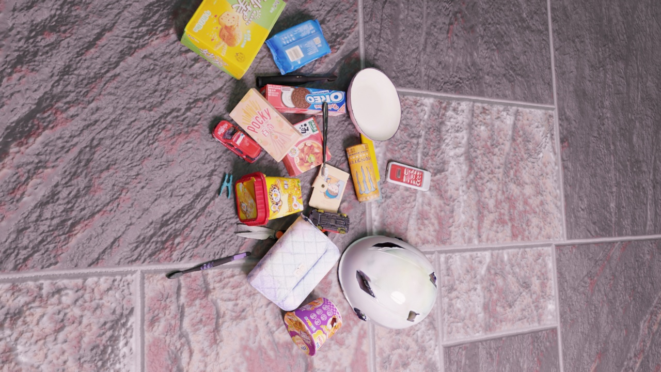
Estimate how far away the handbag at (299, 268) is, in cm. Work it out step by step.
Opposite edges: (323, 233), (266, 298)
Physical span ≈ 19.6 cm
Span in the image = sqrt((323 - 266)^2 + (298 - 233)^2) = 86 px
Focal length ≈ 470 px
Depth = focal length * physical span / span in the image = 470 * 19.6 / 86 = 107.1 cm
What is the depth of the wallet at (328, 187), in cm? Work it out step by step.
Opposite edges: (334, 166), (320, 209)
Physical span ≈ 11.2 cm
Span in the image = sqrt((334 - 320)^2 + (209 - 166)^2) = 45 px
Depth = focal length * physical span / span in the image = 470 * 11.2 / 45 = 117.0 cm
